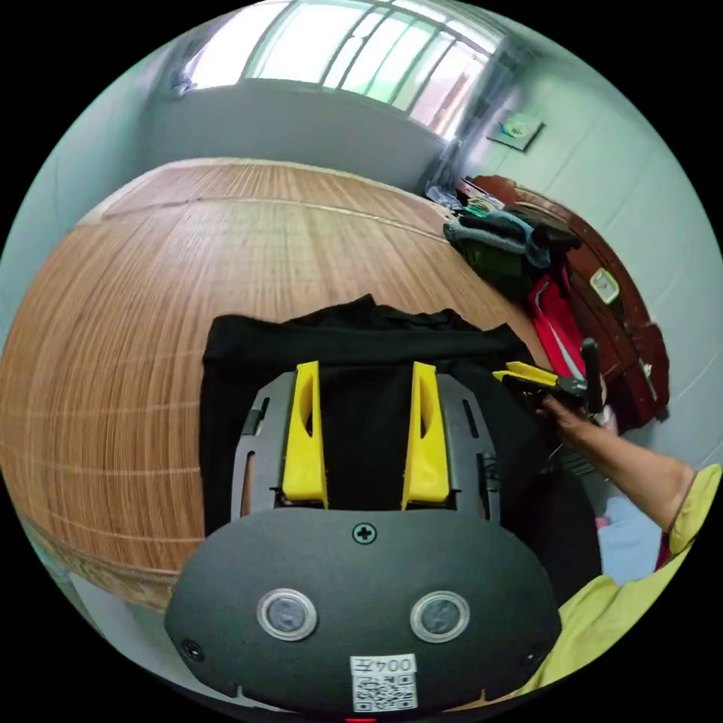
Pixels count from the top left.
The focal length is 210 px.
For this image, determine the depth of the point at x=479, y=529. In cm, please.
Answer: about 4.4 cm
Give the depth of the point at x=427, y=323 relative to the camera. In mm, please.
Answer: about 419 mm
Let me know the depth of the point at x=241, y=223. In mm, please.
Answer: about 415 mm
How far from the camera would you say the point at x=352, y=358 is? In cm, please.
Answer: about 27.5 cm
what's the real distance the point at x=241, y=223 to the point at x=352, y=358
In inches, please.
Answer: about 19.2 in
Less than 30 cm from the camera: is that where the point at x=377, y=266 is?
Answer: no
